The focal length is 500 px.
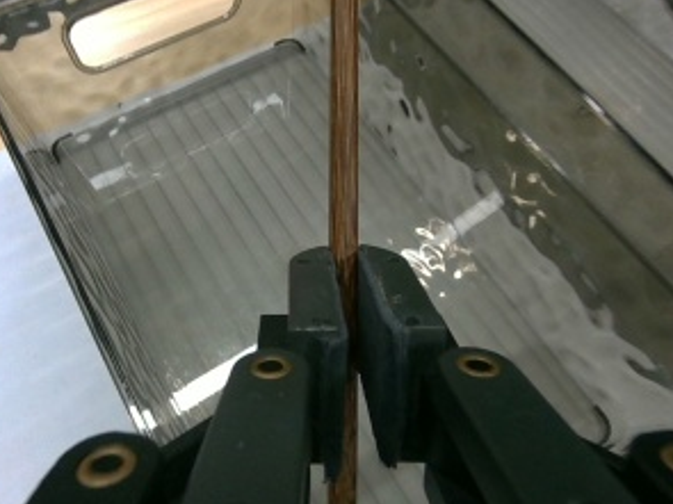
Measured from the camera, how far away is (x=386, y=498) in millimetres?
191

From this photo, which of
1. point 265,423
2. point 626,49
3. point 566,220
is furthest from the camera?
point 626,49

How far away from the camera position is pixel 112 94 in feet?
0.81

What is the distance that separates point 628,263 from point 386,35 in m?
0.13

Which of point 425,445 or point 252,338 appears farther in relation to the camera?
point 252,338

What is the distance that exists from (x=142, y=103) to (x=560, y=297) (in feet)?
0.73

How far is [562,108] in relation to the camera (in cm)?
19.1

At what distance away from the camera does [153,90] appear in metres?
0.26

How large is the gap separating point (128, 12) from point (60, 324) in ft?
0.47

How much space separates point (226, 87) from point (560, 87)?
0.17m

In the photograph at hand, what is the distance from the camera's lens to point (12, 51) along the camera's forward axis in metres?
0.20

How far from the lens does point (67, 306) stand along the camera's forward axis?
0.21m

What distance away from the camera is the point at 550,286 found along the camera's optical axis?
20.0cm

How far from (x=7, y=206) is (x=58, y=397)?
0.10m

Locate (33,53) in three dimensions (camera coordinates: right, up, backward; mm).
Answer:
(-132, 87, -206)

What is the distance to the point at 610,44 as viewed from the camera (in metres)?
0.30

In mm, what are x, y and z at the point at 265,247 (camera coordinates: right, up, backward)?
(-33, 2, -230)

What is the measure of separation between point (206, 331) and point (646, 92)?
10.83 inches

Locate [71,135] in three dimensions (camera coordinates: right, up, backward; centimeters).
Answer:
(-13.6, 6.0, -24.5)

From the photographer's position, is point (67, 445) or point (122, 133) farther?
point (122, 133)

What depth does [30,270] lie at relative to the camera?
21.6cm

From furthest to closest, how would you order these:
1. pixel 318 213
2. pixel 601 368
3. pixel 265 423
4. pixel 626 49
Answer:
pixel 626 49
pixel 318 213
pixel 601 368
pixel 265 423

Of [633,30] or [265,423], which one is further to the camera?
[633,30]
